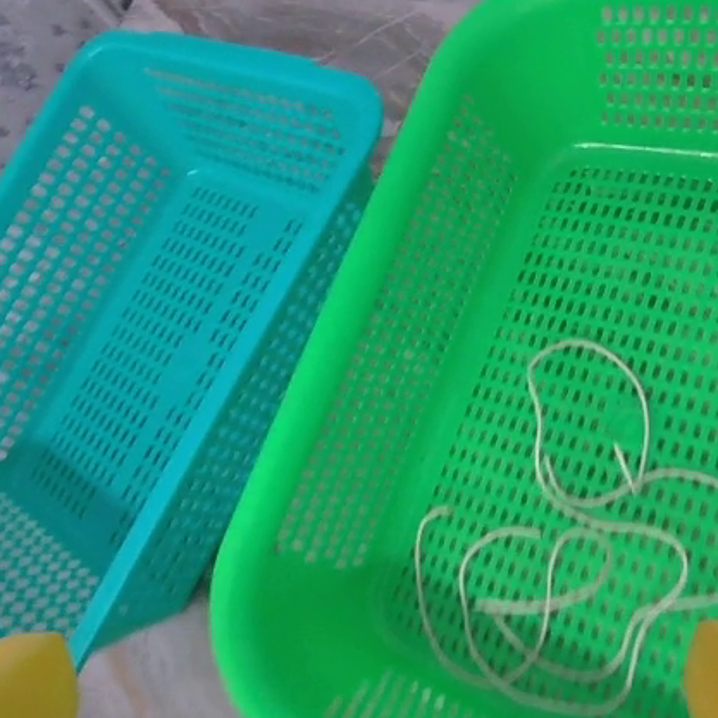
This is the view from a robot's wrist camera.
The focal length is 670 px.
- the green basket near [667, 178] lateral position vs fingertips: Right: 6 inches.
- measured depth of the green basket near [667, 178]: 14 inches.
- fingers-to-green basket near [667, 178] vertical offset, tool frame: Up: 1 inch.
